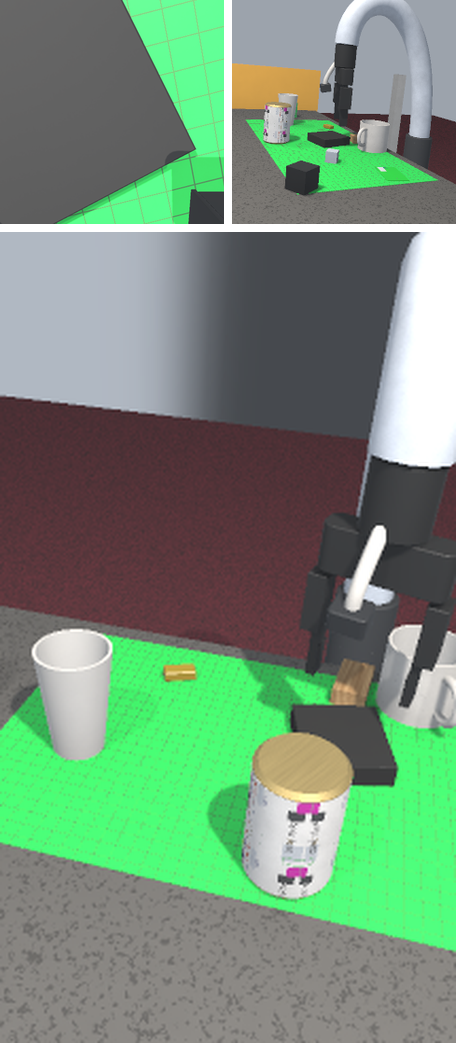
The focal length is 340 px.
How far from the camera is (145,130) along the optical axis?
13.4 cm

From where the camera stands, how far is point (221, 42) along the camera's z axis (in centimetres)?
15.7

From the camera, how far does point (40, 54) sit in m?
0.122

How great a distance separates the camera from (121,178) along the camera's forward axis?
0.446ft

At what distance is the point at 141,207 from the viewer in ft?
0.547

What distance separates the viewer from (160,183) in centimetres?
16.6

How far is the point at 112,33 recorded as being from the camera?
0.125 meters

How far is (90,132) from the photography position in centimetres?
13.1
